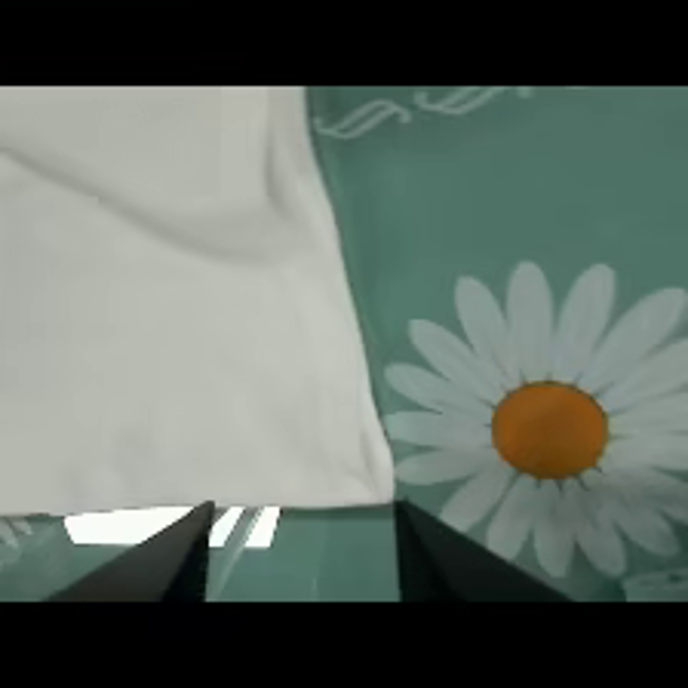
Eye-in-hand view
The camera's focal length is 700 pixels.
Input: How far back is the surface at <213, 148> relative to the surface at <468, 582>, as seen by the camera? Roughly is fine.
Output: 5 inches more distance.
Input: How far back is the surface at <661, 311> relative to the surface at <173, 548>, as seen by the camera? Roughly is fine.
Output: 3 inches more distance.
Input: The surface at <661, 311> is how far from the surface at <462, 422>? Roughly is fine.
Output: 3 inches
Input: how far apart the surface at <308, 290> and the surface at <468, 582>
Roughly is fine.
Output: Around 6 inches.
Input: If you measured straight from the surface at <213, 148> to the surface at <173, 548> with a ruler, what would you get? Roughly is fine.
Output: Straight line: 6 inches.
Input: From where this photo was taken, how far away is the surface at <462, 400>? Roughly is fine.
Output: Roughly 10 inches.
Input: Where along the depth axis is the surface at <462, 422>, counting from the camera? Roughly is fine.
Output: Looks like 11 inches.
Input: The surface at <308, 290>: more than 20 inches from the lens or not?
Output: no
